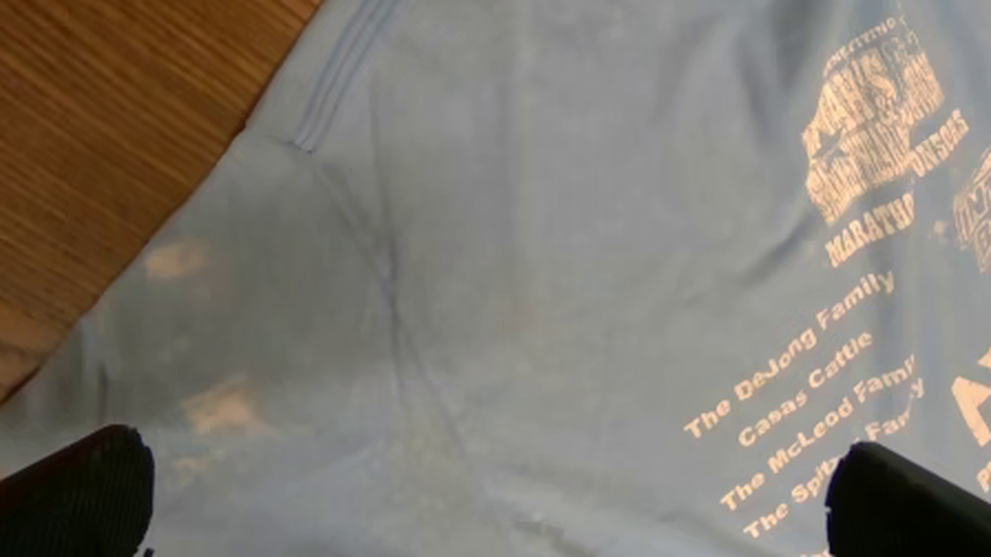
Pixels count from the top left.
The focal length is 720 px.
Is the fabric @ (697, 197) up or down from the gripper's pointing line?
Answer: down
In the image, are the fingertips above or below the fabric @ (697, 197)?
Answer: below
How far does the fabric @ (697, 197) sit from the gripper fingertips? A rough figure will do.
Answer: 20 centimetres
